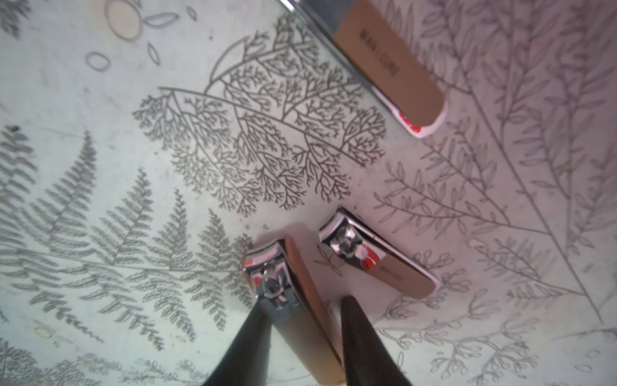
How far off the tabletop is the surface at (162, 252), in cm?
0.0
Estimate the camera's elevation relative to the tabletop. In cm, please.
6.9
